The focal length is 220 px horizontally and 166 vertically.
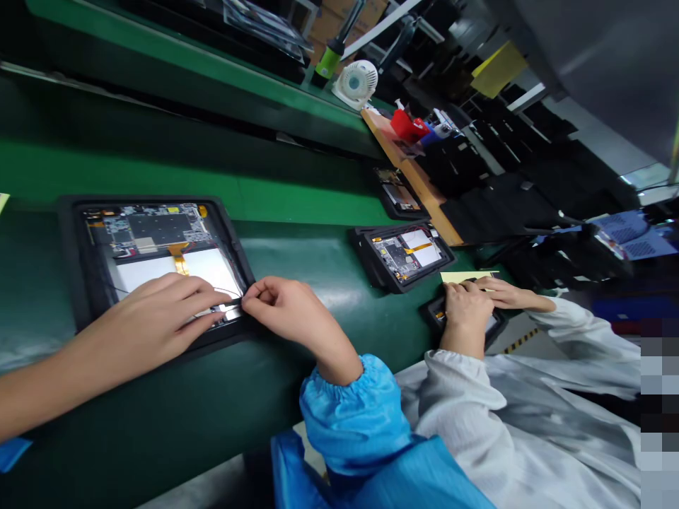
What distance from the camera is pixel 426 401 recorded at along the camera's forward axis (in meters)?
0.348

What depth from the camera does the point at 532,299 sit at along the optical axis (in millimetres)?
556

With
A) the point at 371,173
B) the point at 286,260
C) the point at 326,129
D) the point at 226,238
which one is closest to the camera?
the point at 226,238

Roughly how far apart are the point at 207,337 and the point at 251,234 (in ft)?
0.612

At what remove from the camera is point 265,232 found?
13.45 inches

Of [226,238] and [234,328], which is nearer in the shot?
[234,328]

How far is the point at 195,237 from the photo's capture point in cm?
25.8

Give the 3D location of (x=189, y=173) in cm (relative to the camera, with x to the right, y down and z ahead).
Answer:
(-23.8, -17.1, 32.7)

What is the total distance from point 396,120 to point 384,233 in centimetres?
72.6

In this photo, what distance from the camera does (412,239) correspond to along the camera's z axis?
0.481 metres

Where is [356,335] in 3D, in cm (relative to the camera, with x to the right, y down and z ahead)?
(2.7, 16.7, 35.2)

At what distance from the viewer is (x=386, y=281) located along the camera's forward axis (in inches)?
15.78

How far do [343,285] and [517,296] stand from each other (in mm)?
417

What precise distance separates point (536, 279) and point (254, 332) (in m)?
0.868

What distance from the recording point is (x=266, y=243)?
0.332m

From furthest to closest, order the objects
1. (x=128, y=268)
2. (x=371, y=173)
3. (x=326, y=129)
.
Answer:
(x=326, y=129)
(x=371, y=173)
(x=128, y=268)

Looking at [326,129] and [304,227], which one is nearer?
[304,227]

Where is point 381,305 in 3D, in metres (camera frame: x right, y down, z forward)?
(0.076, 0.123, 0.409)

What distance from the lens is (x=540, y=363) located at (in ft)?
1.779

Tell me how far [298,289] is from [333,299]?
0.136m

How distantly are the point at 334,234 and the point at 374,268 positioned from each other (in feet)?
0.361

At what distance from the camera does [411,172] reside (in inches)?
26.88

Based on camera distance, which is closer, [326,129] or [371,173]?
[371,173]
